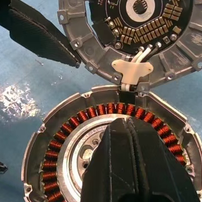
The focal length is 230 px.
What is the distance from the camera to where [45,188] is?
0.12 meters

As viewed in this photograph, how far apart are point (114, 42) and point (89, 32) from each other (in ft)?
0.06

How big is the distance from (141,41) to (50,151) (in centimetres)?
8.2

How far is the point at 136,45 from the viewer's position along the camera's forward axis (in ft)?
0.44

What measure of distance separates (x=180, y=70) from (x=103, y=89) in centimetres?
4.6

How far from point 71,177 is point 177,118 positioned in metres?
0.07

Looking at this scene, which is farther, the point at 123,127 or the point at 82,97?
the point at 82,97

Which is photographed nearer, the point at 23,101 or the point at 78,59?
the point at 78,59

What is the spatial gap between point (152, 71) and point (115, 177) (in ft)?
0.28

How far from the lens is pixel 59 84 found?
18.5cm

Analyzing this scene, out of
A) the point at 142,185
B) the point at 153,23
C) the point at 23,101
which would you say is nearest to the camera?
the point at 142,185

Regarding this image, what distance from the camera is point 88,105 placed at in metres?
0.14

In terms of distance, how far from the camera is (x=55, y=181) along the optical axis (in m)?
0.12

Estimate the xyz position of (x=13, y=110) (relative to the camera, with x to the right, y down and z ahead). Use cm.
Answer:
(-7.0, 0.7, 17.9)

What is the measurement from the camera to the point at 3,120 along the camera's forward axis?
176 mm

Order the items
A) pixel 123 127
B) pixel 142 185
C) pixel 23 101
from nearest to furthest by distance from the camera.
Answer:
pixel 142 185 → pixel 123 127 → pixel 23 101

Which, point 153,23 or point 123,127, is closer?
point 123,127

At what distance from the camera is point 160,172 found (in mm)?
64

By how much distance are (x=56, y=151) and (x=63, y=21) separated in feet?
0.25

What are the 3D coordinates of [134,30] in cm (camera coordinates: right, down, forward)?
(2.0, -4.1, 13.0)

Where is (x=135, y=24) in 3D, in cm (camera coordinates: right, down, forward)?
(2.0, -4.4, 13.0)

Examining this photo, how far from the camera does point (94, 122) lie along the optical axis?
12.5 cm

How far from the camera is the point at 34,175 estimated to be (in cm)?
12.1
